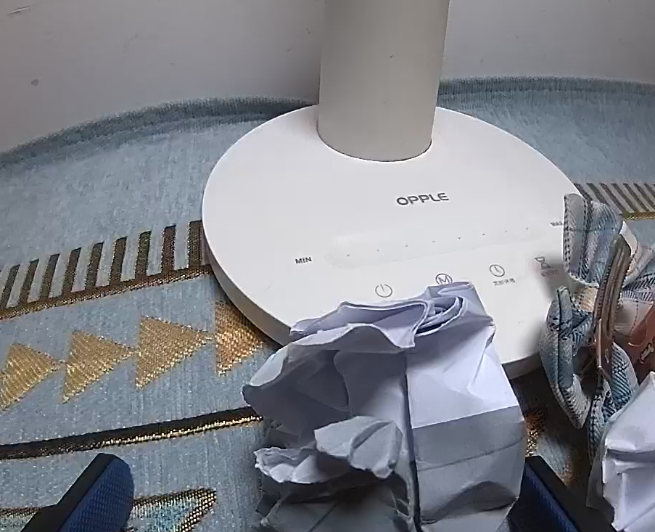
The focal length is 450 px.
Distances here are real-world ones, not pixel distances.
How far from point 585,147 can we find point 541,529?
23.6 cm

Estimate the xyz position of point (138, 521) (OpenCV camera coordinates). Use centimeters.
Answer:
(-4.9, 6.4, 9.5)

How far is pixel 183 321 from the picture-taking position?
140mm

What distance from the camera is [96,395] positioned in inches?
4.73

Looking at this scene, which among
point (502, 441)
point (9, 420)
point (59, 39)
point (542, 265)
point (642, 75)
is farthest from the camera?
point (642, 75)

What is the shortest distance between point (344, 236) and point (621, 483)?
0.108 meters

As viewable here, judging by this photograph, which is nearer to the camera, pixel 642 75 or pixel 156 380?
pixel 156 380

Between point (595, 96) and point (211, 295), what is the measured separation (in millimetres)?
287

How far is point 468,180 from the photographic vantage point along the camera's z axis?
17.2cm

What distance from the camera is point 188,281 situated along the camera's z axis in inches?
6.02

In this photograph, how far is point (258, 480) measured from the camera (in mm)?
105

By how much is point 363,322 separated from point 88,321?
10.3cm

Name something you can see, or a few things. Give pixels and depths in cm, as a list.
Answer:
- white OPPLE lamp (385, 208): 15.7 cm
- metal clip (600, 310): 10.9 cm
- crumpled lined paper ball (385, 427): 7.9 cm

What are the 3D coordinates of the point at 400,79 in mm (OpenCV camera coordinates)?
(27, -70, 156)

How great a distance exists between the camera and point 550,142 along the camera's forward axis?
0.237 meters

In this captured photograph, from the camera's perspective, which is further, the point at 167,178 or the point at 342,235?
the point at 167,178

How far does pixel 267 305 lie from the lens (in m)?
0.125

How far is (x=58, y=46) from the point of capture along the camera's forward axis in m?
0.174
